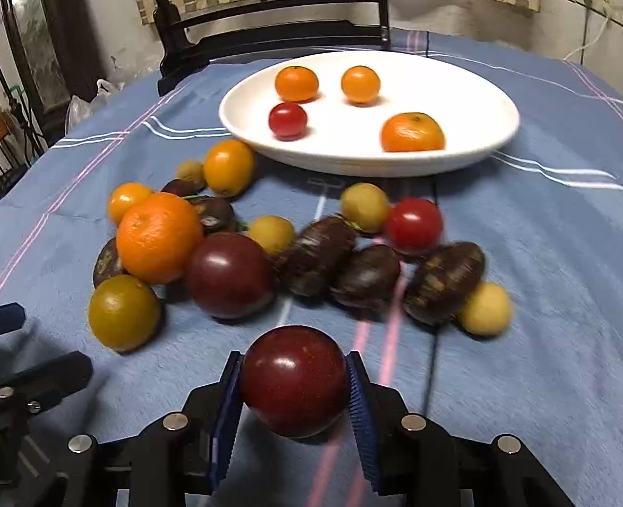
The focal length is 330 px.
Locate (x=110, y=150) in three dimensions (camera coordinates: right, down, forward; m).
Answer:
(-0.233, -0.126, 0.318)

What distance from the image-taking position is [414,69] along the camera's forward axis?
1.023 feet

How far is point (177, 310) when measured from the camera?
158 mm

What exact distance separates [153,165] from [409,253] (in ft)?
0.79

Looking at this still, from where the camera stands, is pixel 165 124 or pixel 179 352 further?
pixel 165 124

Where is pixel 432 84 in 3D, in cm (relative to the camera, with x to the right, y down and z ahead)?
(13.0, -18.2, 30.0)

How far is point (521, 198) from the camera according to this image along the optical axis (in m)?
0.19

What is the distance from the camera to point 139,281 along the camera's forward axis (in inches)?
5.56

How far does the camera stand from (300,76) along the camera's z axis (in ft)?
0.92

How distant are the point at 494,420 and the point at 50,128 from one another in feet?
6.90

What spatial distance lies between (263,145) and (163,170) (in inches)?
4.87

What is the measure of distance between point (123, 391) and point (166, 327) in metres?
0.04

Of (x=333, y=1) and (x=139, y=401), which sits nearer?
(x=139, y=401)

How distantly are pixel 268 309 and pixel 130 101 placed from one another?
47.1 centimetres

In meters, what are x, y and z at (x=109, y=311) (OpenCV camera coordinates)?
(-0.094, 0.026, 0.129)

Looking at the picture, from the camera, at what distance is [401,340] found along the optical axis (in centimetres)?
13.8

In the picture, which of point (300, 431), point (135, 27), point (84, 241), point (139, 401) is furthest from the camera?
point (135, 27)

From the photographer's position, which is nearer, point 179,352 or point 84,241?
point 179,352

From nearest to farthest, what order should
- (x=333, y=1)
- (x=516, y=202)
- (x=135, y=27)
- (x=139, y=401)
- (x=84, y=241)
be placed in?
(x=139, y=401) → (x=516, y=202) → (x=84, y=241) → (x=333, y=1) → (x=135, y=27)

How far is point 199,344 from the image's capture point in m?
0.14

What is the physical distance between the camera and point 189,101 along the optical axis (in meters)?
0.35

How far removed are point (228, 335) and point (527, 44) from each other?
1.23m

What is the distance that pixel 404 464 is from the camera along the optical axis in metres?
0.06
